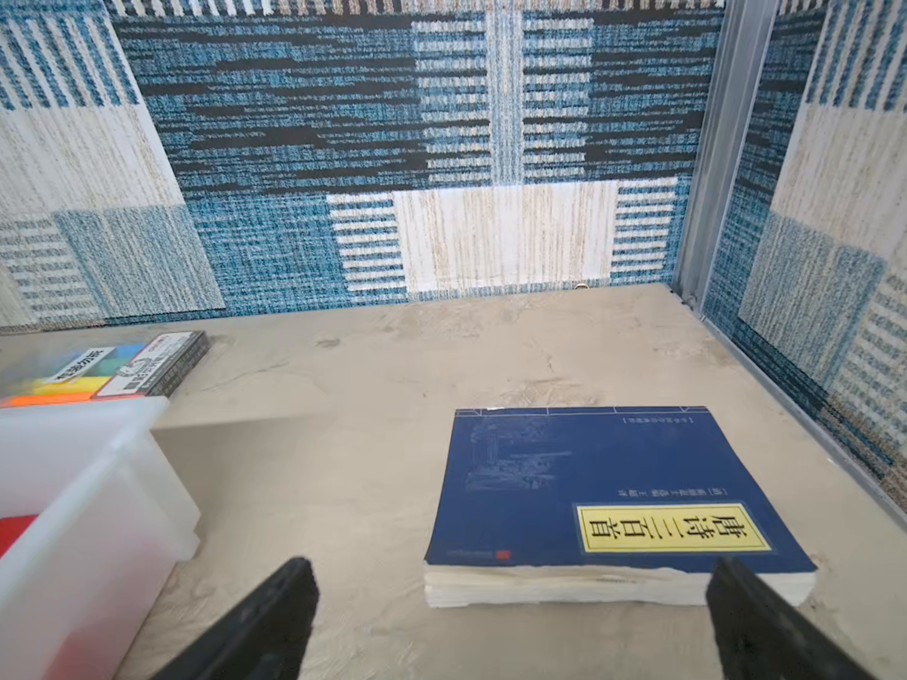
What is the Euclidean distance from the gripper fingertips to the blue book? approximately 157 mm
